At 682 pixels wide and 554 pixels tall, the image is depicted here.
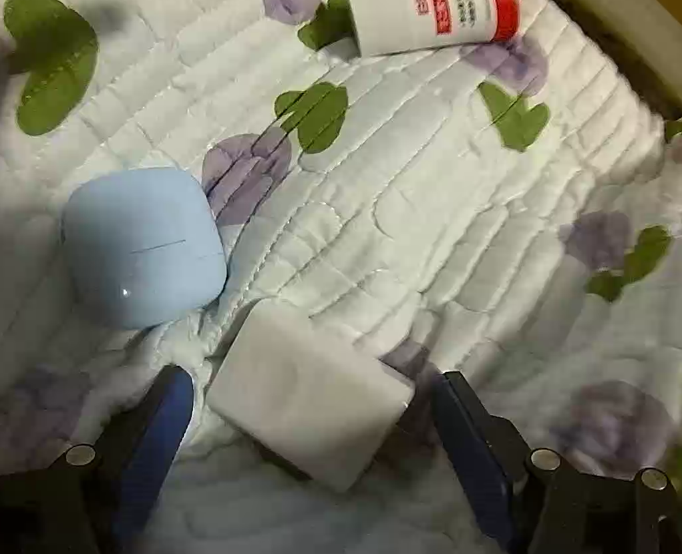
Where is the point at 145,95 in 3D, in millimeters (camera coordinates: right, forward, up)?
(-63, 114, 59)

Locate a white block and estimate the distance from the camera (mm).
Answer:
[308, 395], 112 mm

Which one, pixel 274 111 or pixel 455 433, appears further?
pixel 274 111

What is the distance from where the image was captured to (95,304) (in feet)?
0.330

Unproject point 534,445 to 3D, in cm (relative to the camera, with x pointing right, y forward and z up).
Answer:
(5.0, 9.1, -4.3)

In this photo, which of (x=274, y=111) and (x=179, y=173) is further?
(x=274, y=111)

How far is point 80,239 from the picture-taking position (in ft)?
0.326

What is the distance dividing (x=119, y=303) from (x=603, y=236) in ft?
0.593

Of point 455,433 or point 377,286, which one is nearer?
point 455,433

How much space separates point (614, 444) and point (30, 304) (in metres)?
0.158

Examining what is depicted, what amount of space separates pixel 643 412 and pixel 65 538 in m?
0.123

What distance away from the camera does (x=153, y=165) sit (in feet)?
0.410

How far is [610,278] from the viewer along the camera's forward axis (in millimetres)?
130

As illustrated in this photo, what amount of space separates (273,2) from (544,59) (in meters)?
0.128

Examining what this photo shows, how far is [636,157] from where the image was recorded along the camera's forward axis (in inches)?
7.15

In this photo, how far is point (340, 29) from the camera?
6.58 inches

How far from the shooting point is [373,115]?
138mm

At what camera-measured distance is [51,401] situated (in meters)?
0.081
